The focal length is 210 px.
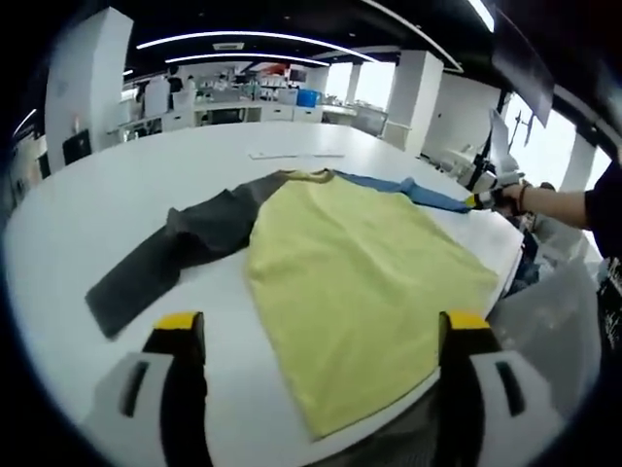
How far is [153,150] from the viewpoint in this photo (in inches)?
20.43

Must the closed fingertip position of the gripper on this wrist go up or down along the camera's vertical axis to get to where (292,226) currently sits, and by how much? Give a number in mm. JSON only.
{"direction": "up", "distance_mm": 54}

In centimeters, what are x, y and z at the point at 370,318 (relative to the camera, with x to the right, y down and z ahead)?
(5.3, 9.3, 19.4)

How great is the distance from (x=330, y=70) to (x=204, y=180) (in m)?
7.712

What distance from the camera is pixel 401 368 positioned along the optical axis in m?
0.150

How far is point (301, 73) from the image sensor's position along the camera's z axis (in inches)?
167.98

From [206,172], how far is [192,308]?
1.132 feet

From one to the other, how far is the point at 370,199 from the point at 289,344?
0.317 meters

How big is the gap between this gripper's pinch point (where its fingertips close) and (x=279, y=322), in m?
0.075

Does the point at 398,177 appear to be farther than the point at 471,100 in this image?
No

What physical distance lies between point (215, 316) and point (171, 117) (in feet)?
7.828

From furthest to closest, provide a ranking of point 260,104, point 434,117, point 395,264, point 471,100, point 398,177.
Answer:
point 434,117, point 471,100, point 260,104, point 398,177, point 395,264

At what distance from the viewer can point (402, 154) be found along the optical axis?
33.82 inches

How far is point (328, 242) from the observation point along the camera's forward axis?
277mm

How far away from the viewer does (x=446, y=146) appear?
13.354 feet

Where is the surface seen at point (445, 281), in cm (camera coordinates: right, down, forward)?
(18.2, 7.6, 24.9)

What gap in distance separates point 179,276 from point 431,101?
17.107ft

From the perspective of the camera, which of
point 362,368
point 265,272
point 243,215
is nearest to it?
point 362,368

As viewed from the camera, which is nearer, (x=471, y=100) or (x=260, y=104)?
(x=260, y=104)

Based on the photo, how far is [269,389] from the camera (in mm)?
124

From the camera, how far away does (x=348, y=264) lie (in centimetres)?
25.2

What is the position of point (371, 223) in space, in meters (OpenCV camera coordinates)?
(0.087, -0.009, 0.333)

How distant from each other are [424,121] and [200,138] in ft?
15.444

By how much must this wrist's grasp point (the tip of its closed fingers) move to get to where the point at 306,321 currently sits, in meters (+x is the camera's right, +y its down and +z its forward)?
(-0.010, 0.038, 0.059)

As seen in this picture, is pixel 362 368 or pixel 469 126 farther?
pixel 469 126

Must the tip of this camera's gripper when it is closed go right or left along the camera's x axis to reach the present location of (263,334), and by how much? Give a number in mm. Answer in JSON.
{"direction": "left", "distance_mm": 48}

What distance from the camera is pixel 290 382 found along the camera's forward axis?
13.3cm
